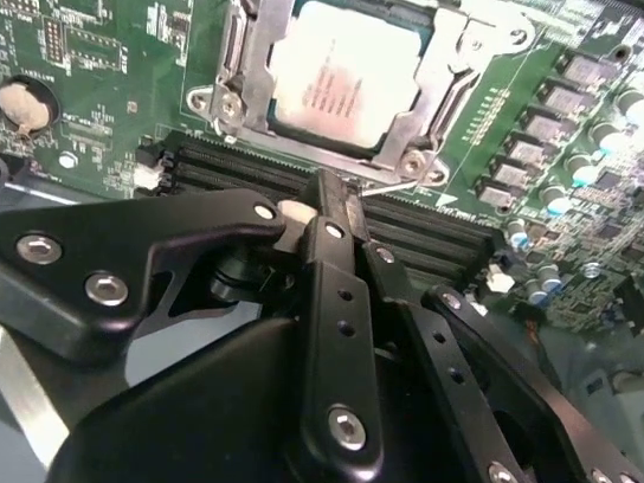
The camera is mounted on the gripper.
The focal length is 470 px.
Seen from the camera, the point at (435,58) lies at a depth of 0.147 m.
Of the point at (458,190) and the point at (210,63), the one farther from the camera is the point at (458,190).
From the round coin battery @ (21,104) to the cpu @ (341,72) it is 0.126 m.
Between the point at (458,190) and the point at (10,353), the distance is 0.163 m.
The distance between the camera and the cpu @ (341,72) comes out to 0.152 m.
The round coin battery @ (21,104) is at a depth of 0.174 m.
